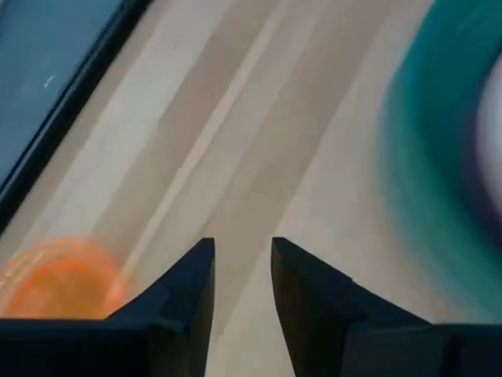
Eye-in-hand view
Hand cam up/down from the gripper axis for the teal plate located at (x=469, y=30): Up.
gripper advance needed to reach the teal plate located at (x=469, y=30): 12.0 cm.
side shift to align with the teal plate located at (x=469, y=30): Right: 14.0 cm.
